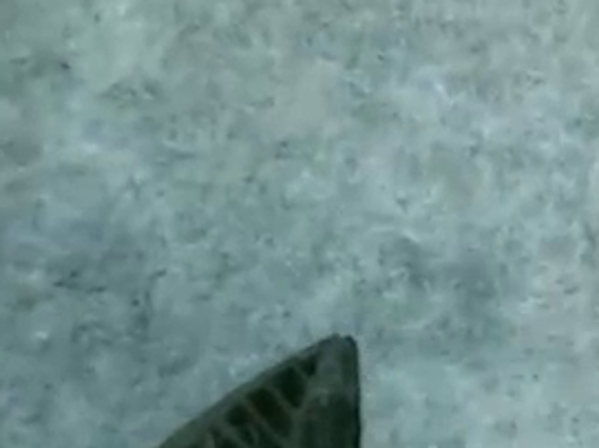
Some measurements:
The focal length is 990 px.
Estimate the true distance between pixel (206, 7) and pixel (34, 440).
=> Measured in 3D, the distance from pixel (206, 7) to pixel (34, 440) is 7.1 cm.
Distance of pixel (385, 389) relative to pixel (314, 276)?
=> The straight-line distance between pixel (314, 276) and pixel (385, 389) is 2.0 cm.
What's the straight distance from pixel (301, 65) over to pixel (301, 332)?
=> The distance of pixel (301, 65) from pixel (301, 332) is about 4.2 cm.
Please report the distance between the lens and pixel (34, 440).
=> Pixel (34, 440) has a depth from the camera of 15.5 cm.
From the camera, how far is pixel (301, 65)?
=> The range from the camera to pixel (301, 65) is 16.0 cm.
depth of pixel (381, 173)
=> From where the picture was taken, pixel (381, 173) is about 15.6 cm away.
